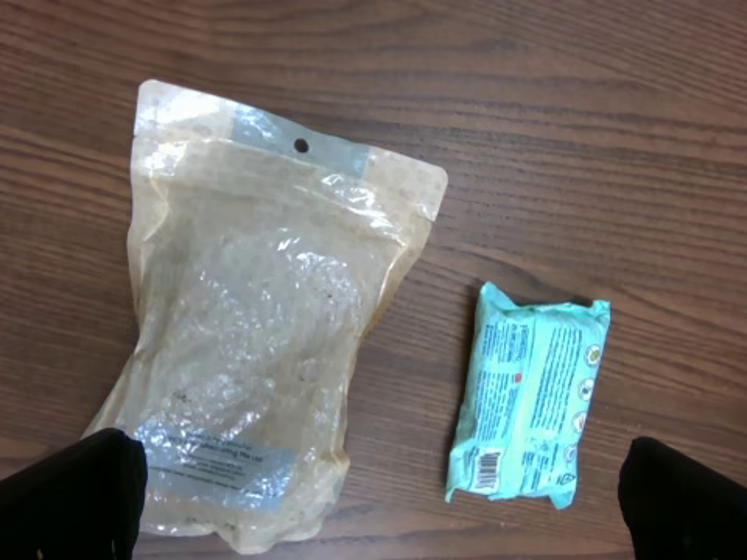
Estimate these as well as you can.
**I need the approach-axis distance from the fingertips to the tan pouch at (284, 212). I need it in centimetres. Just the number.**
16.8

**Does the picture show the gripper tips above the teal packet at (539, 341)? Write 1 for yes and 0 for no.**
0

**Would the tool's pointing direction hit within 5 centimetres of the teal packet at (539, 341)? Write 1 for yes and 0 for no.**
0

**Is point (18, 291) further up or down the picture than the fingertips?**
up

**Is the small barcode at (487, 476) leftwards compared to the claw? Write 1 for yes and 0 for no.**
0

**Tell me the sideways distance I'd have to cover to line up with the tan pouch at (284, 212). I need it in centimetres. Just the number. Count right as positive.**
-4.5

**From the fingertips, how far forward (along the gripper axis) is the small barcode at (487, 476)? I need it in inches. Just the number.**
5.5

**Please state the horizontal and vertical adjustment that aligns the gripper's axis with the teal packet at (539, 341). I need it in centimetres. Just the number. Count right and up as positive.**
[8.9, -7.9]

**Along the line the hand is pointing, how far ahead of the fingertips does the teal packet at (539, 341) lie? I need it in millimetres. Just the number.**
163

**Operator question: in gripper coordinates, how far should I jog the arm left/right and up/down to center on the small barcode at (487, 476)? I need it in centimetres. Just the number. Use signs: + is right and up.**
[6.4, -15.5]

